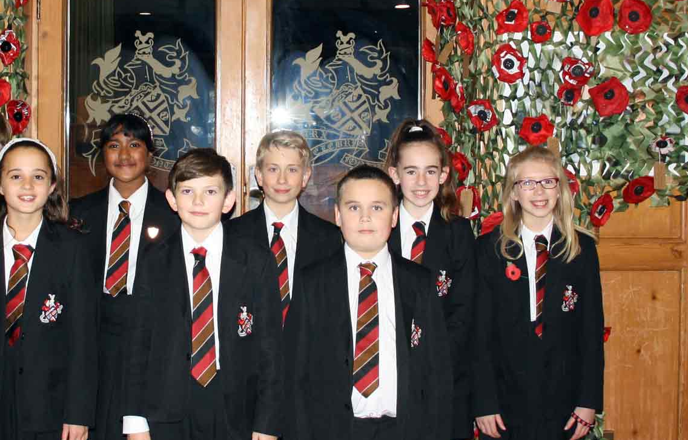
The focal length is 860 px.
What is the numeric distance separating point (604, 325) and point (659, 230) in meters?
0.51

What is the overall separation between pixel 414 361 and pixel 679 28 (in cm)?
174

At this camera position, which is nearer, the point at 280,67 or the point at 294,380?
the point at 294,380

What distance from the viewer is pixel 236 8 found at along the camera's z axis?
3426 mm

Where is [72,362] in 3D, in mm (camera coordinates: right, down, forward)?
(-755, 396, 2336)

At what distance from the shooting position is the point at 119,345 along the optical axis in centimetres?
258

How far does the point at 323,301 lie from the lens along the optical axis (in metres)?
2.38

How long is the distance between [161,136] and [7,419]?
1429mm

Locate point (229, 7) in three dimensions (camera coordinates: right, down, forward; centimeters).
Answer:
(-46, -85, 342)

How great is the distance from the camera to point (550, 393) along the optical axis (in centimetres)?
266

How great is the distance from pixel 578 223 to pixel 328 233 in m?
1.02

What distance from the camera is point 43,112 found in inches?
131

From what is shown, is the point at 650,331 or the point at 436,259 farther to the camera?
the point at 650,331

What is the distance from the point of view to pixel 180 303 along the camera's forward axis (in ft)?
7.67

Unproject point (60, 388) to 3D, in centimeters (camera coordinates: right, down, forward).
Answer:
(-80, 47, 235)

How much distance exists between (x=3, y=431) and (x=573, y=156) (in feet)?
7.08

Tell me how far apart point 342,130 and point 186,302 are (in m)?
1.36

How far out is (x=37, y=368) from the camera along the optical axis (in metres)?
2.30

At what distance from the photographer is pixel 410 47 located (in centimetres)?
353

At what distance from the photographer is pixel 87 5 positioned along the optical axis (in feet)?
11.1
